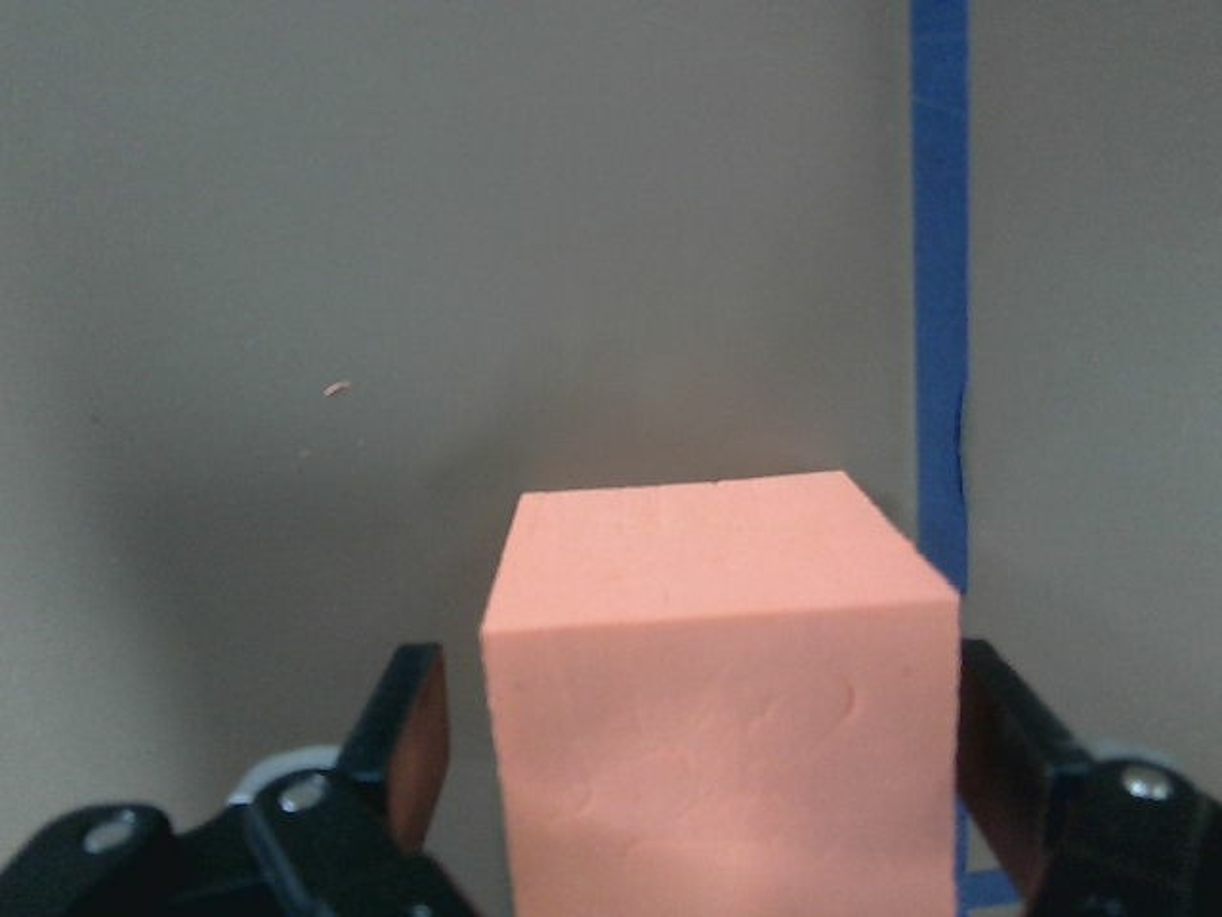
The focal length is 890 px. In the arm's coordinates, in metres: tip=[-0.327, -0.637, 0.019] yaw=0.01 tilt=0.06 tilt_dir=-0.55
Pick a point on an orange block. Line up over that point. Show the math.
Orange block: at (722, 660)
Going straight down, the gripper lands at: (690, 672)
Gap right in the picture ≈ 0.000 m
Gap up in the picture ≈ 0.021 m
Picture right, in the arm's axes = (cos(yaw), sin(yaw)) = (cos(0.01), sin(0.01)) = (1.000, 0.010)
Picture up, in the arm's axes = (-sin(yaw), cos(yaw)) = (-0.010, 1.000)
Move = gap right × picture right + gap up × picture up = 0.000 × (1.000, 0.010) + 0.021 × (-0.010, 1.000) = (0.000, 0.021) m
New position = tip + move = (-0.327, -0.637) + (0.000, 0.021) = (-0.327, -0.616) m
Distance to move = √(0.000² + 0.021²) = 0.021 m
Lined up before moving (within 0.02 m)? 0.021 ≥ 0.02, so no
